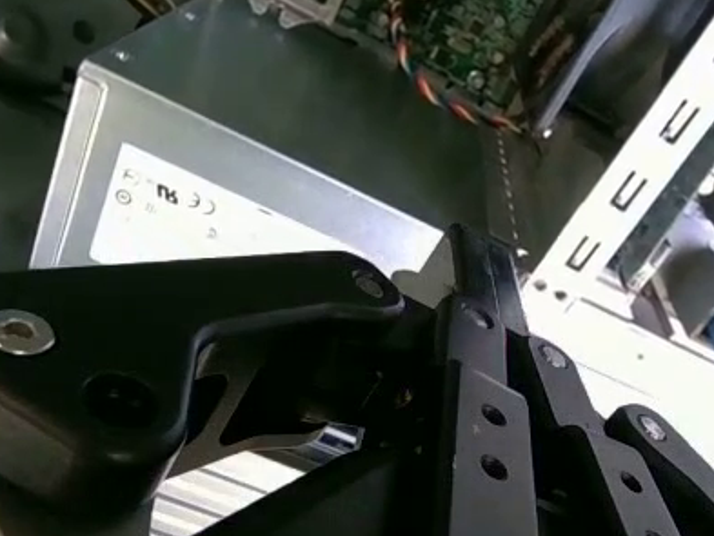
Distance, the spot at column 678, row 407 to the spot at column 406, row 331, in cm? Round it.
about 38 centimetres
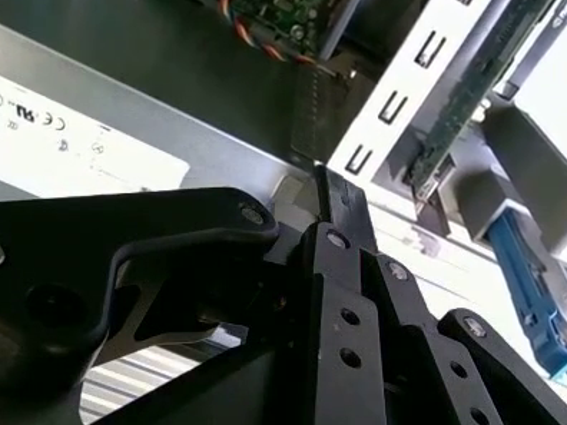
Distance, the spot at column 238, row 245 to the spot at column 488, row 16, in cm? Round it.
about 28 centimetres
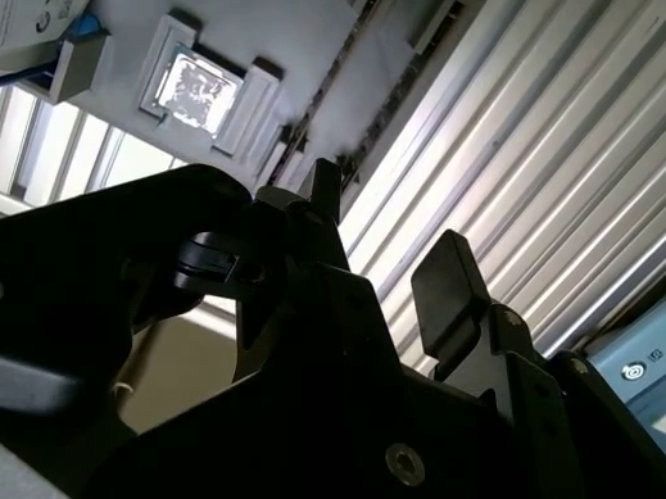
Distance, the spot at column 535, row 326 to the spot at column 46, row 30, in cm? Round it.
about 35 centimetres
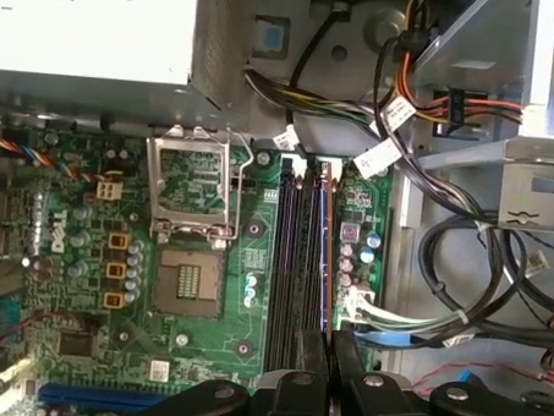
Distance, the spot at column 239, row 365 to the spot at column 376, row 159, in cm? Round it.
about 15 centimetres
